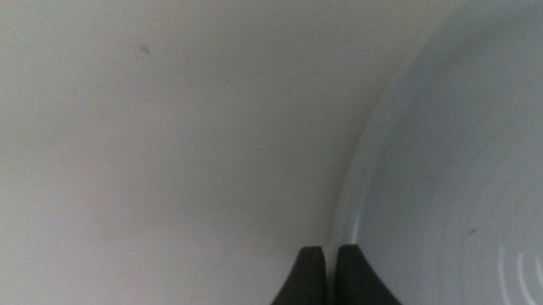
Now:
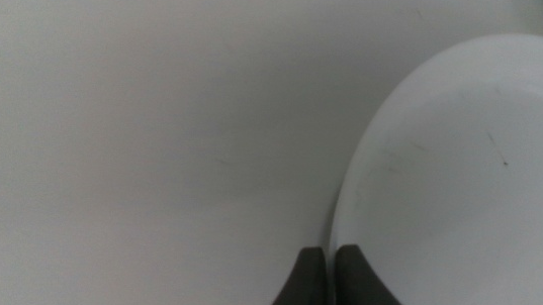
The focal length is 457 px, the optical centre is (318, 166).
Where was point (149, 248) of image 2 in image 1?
[49, 215]
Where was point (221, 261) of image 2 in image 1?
[175, 225]
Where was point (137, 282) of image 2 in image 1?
[38, 269]
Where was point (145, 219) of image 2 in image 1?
[33, 166]
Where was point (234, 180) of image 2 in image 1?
[183, 87]
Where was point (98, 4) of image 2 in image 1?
out of view
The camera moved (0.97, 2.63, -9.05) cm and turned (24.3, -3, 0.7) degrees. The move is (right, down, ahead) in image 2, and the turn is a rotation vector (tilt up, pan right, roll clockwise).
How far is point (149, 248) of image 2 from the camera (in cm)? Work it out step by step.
In image 1: (49, 215)
Lens distortion: small
Corrected for the turn = (49, 215) rotated by (-24.3, 3, -0.7) degrees = (45, 433)
Disparity in y = 433 - 248 = 185 px
Pixels from centre = 433 - 166 = 267 px
Depth = (focal length · move down - pixels from centre · move ahead) / disparity = (457 · 2.63 - 267 · (-9.05)) / 185 = (1201.91 - (-2416.35)) / 185 = 3618.26 / 185 = 19.6 cm
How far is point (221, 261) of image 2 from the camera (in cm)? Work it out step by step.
In image 1: (175, 225)
Lens distortion: small
Corrected for the turn = (175, 225) rotated by (-24.3, 3, -0.7) degrees = (182, 447)
Disparity in y = 447 - 261 = 186 px
Pixels from centre = 447 - 166 = 281 px
Depth = (focal length · move down - pixels from centre · move ahead) / disparity = (457 · 2.63 - 281 · (-9.05)) / 186 = (1201.91 - (-2543.05)) / 186 = 3744.96 / 186 = 20.1 cm
